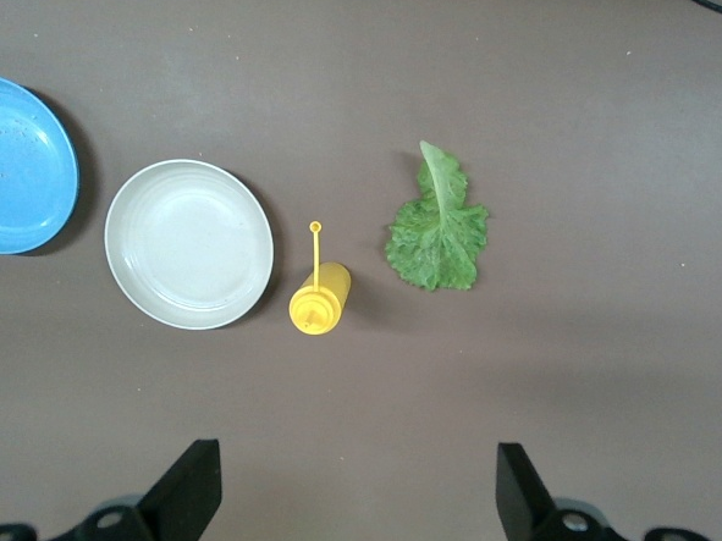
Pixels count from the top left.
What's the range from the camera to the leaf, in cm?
54.3cm
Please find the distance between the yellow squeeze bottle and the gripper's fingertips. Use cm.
27.0cm
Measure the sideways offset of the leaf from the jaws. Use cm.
right by 6.2cm
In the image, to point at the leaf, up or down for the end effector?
up
